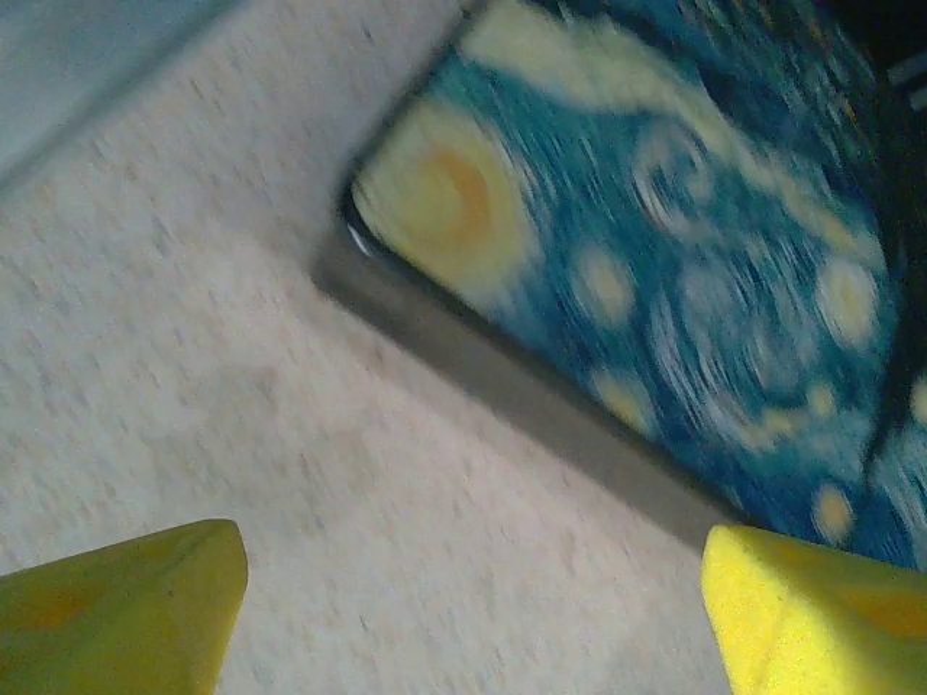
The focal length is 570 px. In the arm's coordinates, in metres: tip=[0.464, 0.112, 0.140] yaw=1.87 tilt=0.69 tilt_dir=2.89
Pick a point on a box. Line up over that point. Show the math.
Box: pixel (652, 275)
Where the gripper would land: (336, 470)
Gap right in the image ≈ 0.071 m
Gap up in the image ≈ 0.062 m
Image right, in the arm's axes = (cos(yaw), sin(yaw)) = (cos(1.87), sin(1.87)) = (-0.295, 0.956)
Image up, in the arm's axes = (-sin(yaw), cos(yaw)) = (-0.956, -0.295)
Move = gap right · image right + gap up · image up = 0.071 · (-0.295, 0.956) + 0.062 · (-0.956, -0.295) = (-0.080, 0.050) m
New position = tip + move = (0.464, 0.112) + (-0.080, 0.050) = (0.384, 0.162) m
Distance to move = √((-0.080)² + 0.050²) = 0.094 m
Already lined up (within 0.02 m)? 0.094 ≥ 0.02, so no
